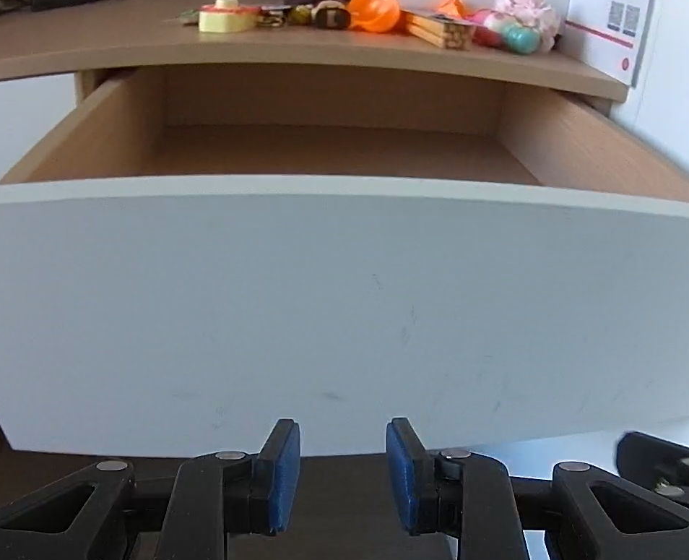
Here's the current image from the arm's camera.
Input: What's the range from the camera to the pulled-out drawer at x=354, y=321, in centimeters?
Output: 23.4 cm.
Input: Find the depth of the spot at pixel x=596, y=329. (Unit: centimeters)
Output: 25.7 cm.
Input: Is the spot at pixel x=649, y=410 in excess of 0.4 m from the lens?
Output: No.
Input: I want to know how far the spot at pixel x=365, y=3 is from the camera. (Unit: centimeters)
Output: 45.3 cm.
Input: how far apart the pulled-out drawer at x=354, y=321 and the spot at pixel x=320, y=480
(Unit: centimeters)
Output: 84.2 cm.
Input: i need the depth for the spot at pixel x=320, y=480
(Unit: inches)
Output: 38.9 in.
